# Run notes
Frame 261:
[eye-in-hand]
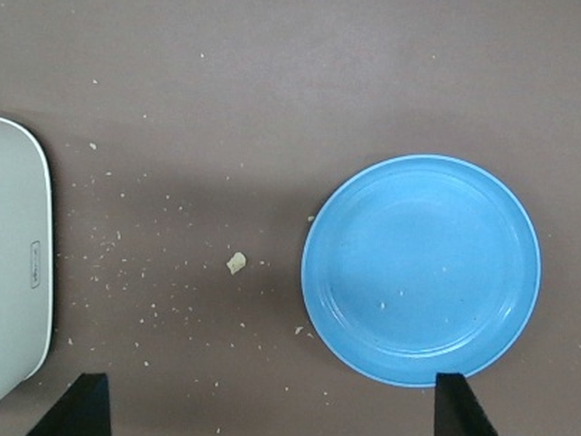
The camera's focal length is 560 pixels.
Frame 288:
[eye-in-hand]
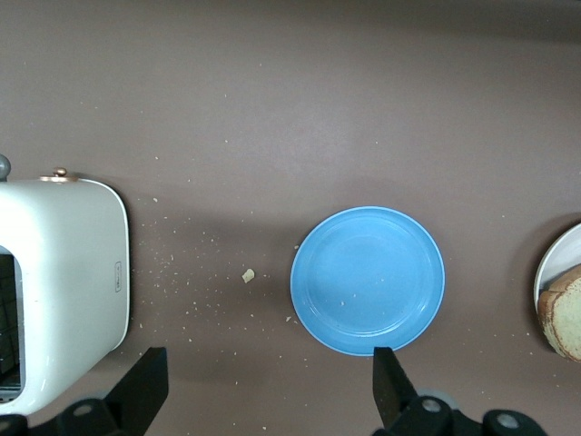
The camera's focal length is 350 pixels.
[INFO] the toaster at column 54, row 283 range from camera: 31.9cm.
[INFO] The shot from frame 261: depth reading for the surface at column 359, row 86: 45.8cm.
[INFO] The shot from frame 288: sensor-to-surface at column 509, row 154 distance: 45.4cm.
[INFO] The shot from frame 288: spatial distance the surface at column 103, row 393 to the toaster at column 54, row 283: 26.3cm.
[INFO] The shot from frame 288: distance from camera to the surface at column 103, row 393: 49.6cm.
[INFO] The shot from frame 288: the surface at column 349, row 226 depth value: 45.5cm.
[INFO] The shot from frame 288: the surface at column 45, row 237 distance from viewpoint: 31.1cm.
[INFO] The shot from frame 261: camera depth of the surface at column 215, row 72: 46.0cm.
